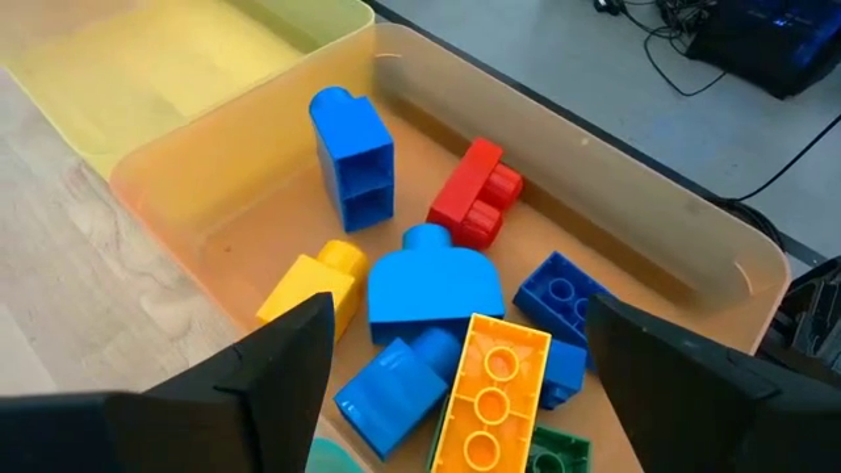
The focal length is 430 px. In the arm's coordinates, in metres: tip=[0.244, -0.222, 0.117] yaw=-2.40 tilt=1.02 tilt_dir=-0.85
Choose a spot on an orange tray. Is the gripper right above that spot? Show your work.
Orange tray: pixel (683, 264)
Where the gripper would land: (441, 407)
Offset right in the image ≈ 0.130 m
Offset up in the image ≈ 0.074 m
Image right, in the arm's axes = (cos(yaw), sin(yaw)) = (cos(-2.40), sin(-2.40)) = (-0.737, -0.675)
Image up, in the arm's axes = (-sin(yaw), cos(yaw)) = (0.675, -0.737)
Move = offset right × image right + offset up × image up = 0.130 × (-0.737, -0.675) + 0.074 × (0.675, -0.737) = (-0.046, -0.142) m
Goal = tip + move = (0.244, -0.222) + (-0.046, -0.142) = (0.198, -0.364) m
Distance to move = √((-0.046)² + (-0.142)²) = 0.149 m
Lined up (within 0.02 m)? 0.149 ≥ 0.02, so no
